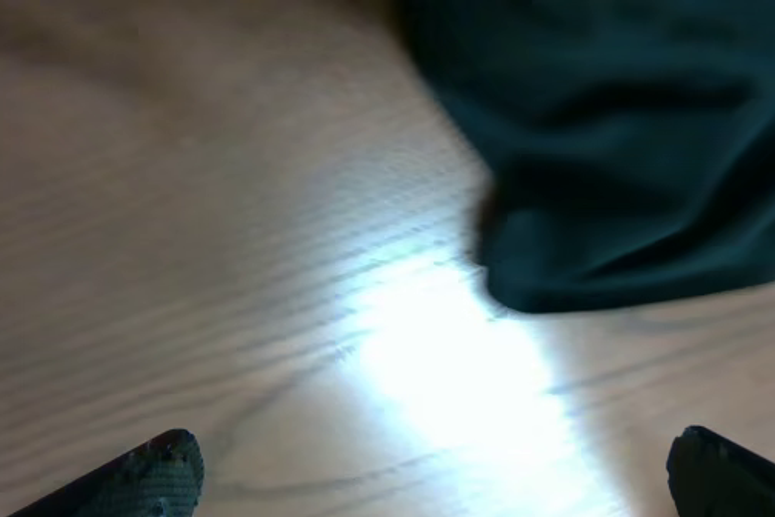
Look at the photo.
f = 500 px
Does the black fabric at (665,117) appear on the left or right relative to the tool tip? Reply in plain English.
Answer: The lateral correction needed for the black fabric at (665,117) is to the right.
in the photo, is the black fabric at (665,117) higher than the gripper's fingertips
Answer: Yes.
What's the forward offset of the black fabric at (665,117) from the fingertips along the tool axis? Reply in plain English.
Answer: The forward distance from the fingertips along the gripper's pointing direction to the black fabric at (665,117) is 13.8 centimetres.
